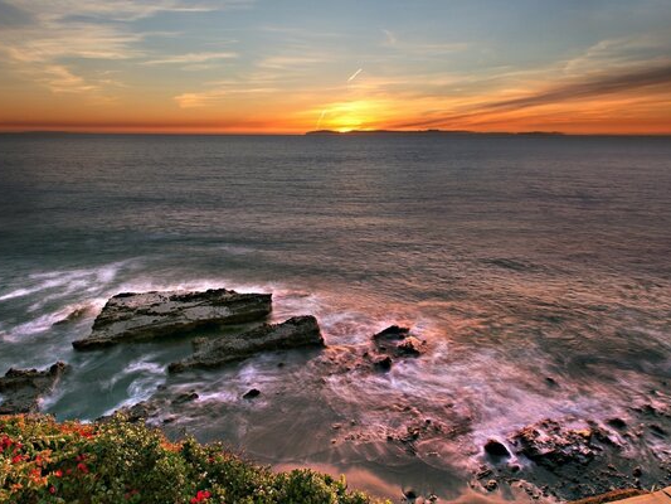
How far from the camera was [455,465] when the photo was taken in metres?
18.9

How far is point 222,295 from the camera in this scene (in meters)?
35.2

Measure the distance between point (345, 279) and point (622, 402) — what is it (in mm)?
25405

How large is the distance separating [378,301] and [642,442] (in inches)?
829

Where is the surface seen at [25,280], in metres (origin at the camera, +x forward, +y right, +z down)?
(42.52, -29.64, 2.72)

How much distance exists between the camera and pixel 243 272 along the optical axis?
45.2 metres

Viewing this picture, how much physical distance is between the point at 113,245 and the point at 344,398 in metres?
43.1

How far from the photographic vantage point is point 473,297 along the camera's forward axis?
38.2 metres

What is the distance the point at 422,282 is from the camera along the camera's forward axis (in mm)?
42142

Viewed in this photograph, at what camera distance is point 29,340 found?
102 ft

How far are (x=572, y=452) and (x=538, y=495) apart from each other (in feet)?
11.2

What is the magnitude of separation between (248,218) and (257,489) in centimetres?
6302

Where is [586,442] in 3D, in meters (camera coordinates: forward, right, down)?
(19.91, 11.43, 8.70)

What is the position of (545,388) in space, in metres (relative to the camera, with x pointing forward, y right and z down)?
(24.58, 11.83, 7.68)

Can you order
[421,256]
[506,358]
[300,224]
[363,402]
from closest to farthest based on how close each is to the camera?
[363,402], [506,358], [421,256], [300,224]

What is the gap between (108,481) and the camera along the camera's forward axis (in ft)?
37.9

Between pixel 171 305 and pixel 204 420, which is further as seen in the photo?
pixel 171 305

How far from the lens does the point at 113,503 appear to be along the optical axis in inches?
427

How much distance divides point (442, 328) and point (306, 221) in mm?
41756

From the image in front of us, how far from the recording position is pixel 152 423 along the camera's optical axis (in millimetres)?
22153

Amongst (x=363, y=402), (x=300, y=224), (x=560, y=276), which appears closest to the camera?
(x=363, y=402)

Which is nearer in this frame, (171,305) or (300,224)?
(171,305)

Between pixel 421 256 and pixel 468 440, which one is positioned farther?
pixel 421 256
